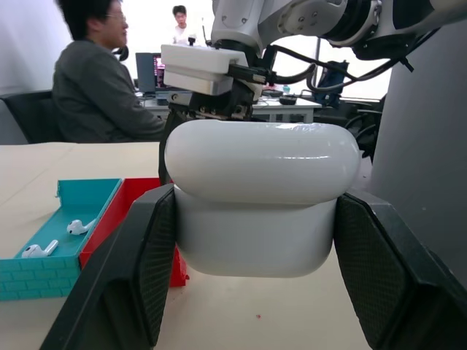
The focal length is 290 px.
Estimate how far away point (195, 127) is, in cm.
7.8
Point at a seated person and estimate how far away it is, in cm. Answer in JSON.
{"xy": [103, 87], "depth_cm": 94.3}
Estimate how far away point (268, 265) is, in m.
0.09
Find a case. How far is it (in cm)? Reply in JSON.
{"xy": [260, 197], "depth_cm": 7.7}
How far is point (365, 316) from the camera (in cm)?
7.2
